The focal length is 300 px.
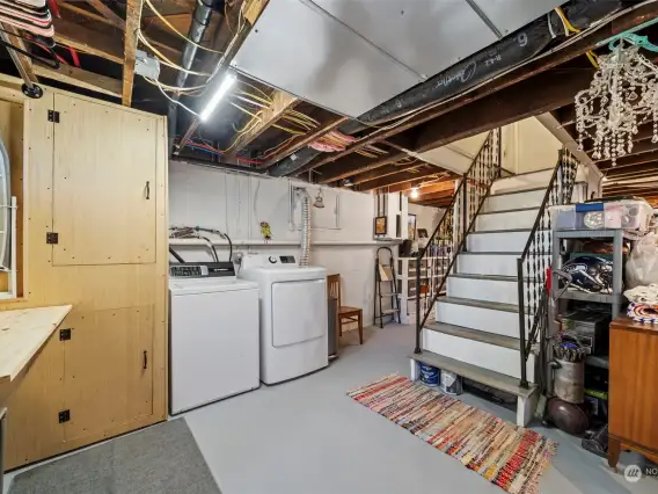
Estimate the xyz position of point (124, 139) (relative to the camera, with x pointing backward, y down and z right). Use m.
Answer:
(-2.32, -0.81, -1.54)

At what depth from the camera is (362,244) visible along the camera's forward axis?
5.16 m

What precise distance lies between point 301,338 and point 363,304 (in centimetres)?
216

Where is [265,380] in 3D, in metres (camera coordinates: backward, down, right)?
(-3.05, 1.36, -0.63)

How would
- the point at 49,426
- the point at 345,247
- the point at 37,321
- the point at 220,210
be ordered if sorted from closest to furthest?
the point at 37,321, the point at 49,426, the point at 220,210, the point at 345,247

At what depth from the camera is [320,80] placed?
5.83 ft

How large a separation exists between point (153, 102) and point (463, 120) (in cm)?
285

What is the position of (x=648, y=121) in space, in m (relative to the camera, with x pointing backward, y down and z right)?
(-2.39, -1.05, 2.67)

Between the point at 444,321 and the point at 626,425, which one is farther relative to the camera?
the point at 444,321

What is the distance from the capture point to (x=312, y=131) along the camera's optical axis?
2650 millimetres

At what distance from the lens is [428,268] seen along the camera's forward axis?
5.52 meters

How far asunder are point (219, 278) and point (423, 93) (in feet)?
8.35

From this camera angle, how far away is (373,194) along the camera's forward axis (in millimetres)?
5294

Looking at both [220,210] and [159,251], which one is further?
[220,210]

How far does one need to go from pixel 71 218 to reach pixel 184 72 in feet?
4.21

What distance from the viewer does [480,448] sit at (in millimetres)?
2032

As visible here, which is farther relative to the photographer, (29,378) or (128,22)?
(29,378)

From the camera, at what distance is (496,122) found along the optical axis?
240 cm

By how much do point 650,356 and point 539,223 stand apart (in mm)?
1526

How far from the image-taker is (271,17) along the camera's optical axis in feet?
4.45

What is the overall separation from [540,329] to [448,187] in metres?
3.60

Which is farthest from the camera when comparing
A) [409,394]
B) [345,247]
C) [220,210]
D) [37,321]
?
[345,247]

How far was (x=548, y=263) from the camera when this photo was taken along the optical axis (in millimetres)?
2894
